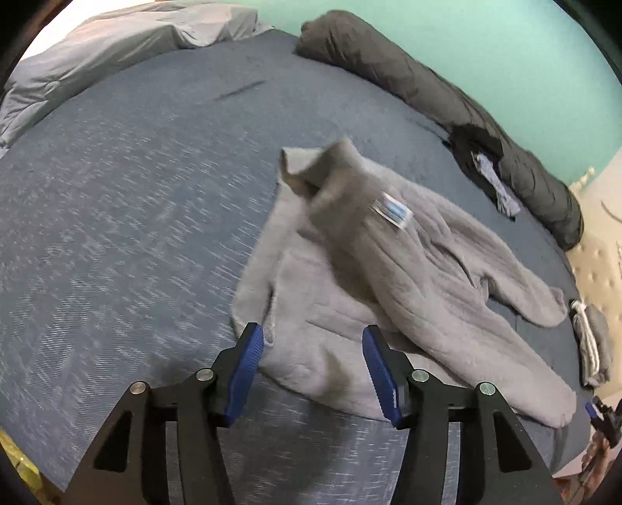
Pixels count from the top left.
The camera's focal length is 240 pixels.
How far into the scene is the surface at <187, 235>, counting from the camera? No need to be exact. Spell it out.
seven inches
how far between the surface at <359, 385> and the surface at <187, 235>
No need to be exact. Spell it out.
seven inches
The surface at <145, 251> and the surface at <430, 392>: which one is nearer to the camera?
the surface at <430, 392>
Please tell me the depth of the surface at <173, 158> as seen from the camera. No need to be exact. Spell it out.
eight inches
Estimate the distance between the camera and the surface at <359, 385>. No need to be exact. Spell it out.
six inches
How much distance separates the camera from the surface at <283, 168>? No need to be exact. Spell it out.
ten inches
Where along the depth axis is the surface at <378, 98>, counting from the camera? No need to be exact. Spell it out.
twenty-four inches
